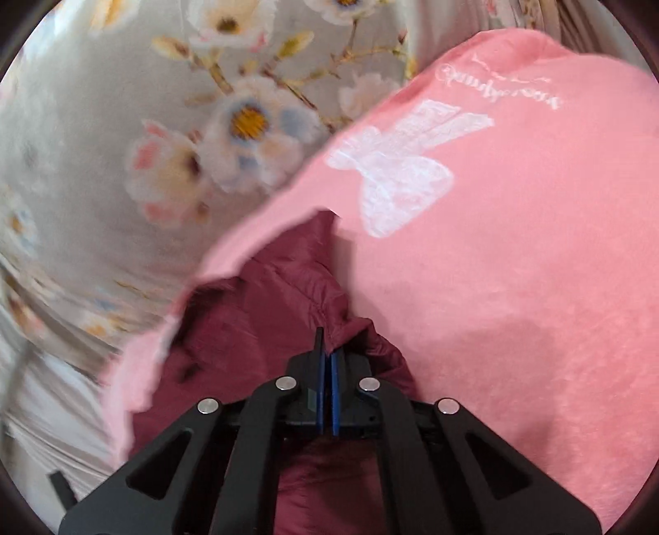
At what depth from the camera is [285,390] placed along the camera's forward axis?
0.070 meters

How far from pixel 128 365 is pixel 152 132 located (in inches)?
23.73

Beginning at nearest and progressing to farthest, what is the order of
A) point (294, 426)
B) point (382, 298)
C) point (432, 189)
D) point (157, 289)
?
point (294, 426) < point (382, 298) < point (432, 189) < point (157, 289)

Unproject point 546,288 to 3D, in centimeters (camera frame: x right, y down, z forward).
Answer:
(12.4, 1.3, 10.5)

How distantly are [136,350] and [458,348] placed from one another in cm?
77.6

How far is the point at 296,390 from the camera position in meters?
0.071

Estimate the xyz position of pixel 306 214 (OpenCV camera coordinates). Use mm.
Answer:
(-32, -73, 351)

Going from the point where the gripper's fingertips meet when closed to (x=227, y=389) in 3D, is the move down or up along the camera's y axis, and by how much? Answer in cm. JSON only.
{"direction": "down", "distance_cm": 10.0}

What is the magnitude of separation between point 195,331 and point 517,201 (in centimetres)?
44.5

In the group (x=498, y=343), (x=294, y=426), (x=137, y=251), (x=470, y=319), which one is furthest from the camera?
(x=137, y=251)

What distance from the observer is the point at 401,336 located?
6.31 inches

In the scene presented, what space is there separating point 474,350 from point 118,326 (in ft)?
2.795

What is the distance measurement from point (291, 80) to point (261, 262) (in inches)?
11.90

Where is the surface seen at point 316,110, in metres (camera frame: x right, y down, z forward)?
(-0.023, -0.271, 0.382)

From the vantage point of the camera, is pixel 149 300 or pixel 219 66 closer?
pixel 219 66

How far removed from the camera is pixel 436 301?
0.513 feet

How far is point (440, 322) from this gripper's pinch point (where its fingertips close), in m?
0.071

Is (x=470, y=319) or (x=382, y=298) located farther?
(x=382, y=298)

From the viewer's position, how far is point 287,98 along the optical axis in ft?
1.151

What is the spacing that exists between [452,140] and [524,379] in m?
0.255

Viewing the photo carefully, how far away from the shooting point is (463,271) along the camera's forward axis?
15.4 cm

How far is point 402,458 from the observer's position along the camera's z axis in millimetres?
45

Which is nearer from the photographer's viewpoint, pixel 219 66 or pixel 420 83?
pixel 219 66

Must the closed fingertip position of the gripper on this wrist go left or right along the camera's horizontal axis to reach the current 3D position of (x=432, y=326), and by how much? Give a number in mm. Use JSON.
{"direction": "right", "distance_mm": 64}

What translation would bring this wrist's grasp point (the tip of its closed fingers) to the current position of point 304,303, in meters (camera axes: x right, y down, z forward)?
(-0.023, -0.003, 0.091)

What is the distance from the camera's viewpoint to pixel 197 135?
33.5cm

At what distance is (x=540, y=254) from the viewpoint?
11.7 centimetres
